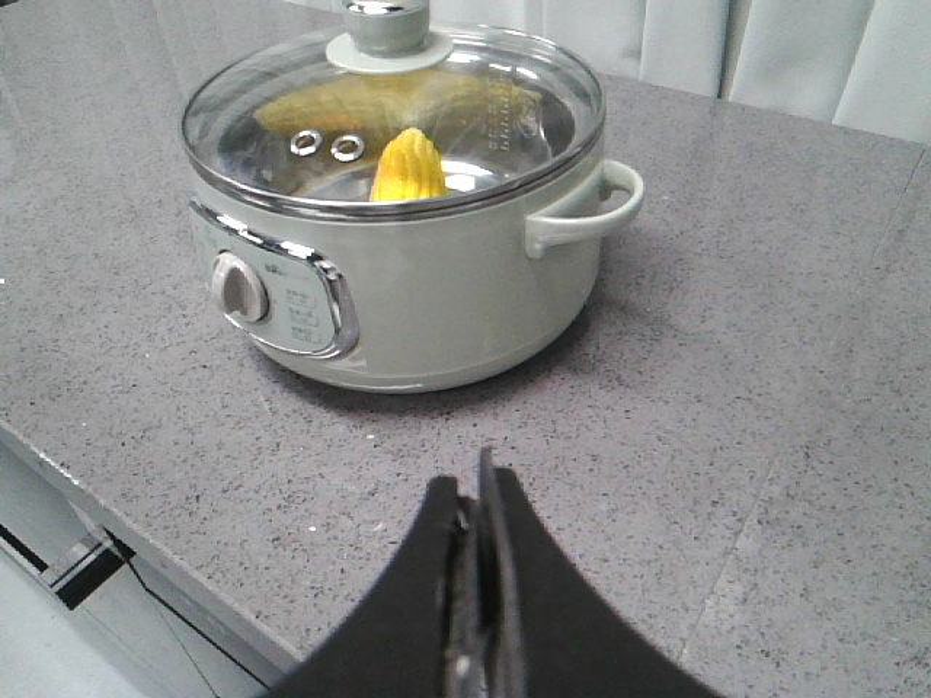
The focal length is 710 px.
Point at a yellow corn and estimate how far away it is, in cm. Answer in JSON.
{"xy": [409, 166], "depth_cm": 43.4}
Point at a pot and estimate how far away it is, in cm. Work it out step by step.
Location: (438, 306)
Opposite edges: (210, 296), (604, 99)
Size in the image = sqrt((604 - 210)**2 + (296 - 99)**2) = 441 px
Real size ~ 23.6 cm
Depth = focal length * real size / size in the image = 710 * 23.6 / 441 = 38.0 cm
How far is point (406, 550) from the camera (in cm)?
8.8
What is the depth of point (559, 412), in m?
0.41
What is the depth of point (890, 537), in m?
0.35
